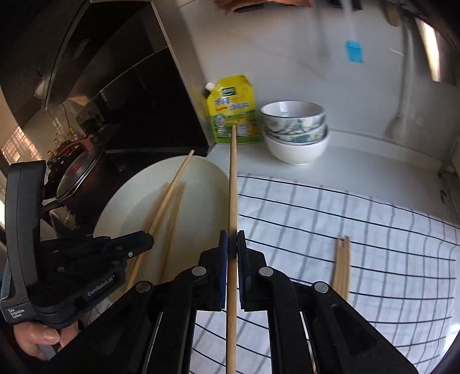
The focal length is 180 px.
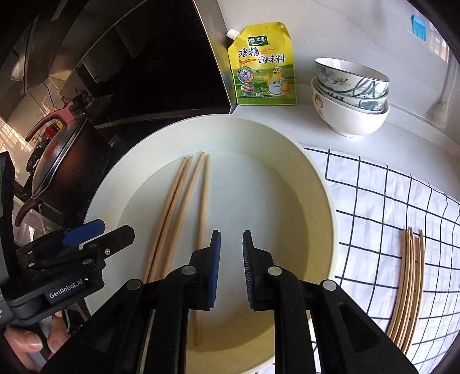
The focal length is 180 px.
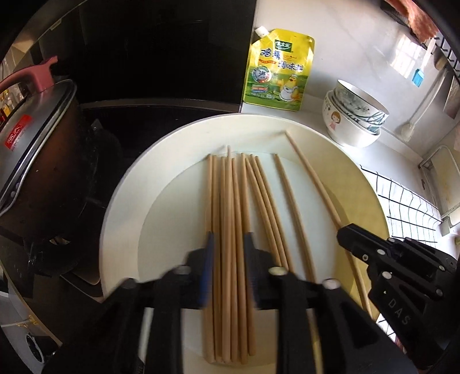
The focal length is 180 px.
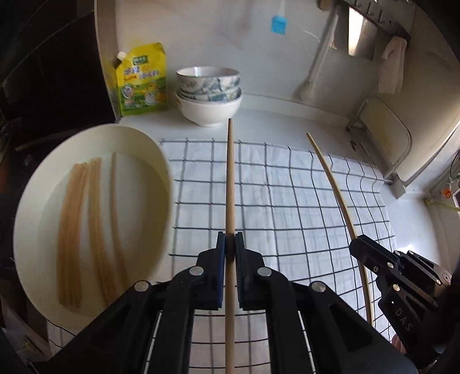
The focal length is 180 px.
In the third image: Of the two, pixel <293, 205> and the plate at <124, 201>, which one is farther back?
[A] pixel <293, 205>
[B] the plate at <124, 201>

[A] pixel <293, 205>

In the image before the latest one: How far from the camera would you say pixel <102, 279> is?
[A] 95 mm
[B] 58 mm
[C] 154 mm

[A] 95 mm

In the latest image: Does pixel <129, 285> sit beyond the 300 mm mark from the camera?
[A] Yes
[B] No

[B] No

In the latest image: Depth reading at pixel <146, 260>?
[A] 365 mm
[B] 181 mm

[B] 181 mm

